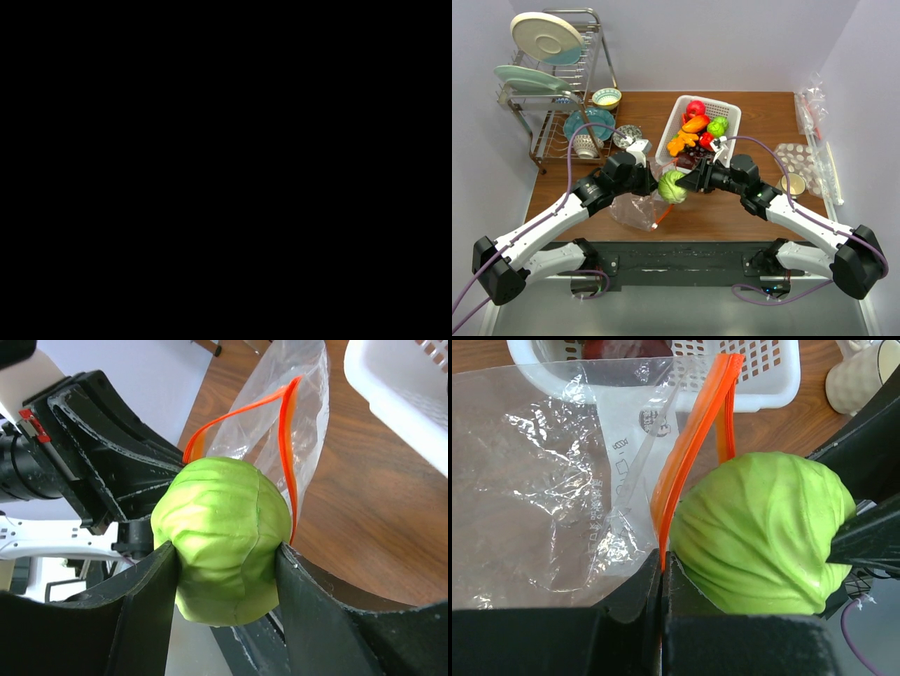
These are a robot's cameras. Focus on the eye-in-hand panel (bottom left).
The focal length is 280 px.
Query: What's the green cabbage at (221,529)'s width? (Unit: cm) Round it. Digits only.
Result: 6
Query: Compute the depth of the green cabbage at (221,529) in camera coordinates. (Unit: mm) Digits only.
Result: 119
